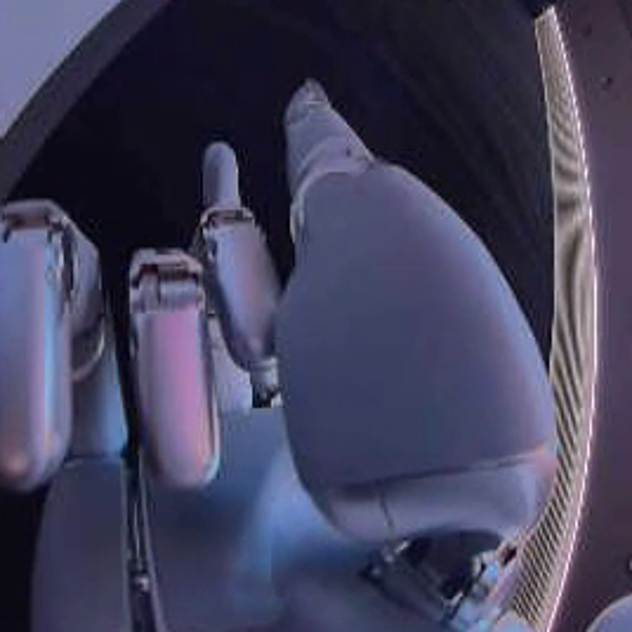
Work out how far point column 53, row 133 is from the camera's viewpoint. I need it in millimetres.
222 mm.
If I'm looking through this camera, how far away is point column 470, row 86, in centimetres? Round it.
106 cm.
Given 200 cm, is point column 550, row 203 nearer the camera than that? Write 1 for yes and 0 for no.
1
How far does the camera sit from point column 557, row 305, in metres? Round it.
1.35 m.
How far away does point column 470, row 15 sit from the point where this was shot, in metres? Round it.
1.16 m.
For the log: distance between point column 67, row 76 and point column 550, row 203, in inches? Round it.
77 in.
